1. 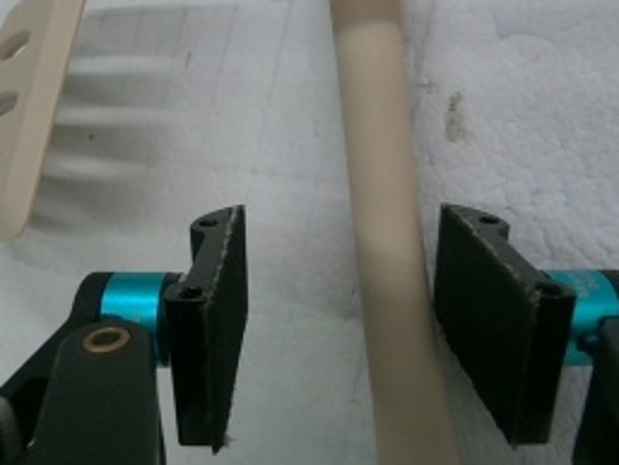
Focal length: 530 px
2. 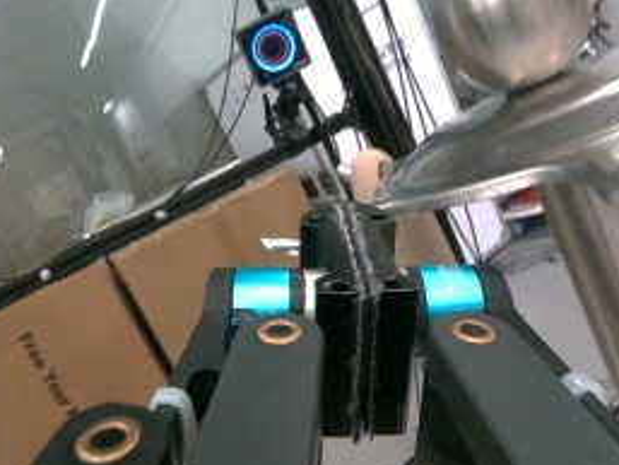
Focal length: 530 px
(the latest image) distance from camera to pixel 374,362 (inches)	3.5
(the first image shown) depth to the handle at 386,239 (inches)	3.7
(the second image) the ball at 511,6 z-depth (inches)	4.1
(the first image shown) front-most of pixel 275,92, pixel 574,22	pixel 574,22
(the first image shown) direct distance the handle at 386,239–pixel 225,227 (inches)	1.1
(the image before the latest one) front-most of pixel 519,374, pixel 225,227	pixel 519,374
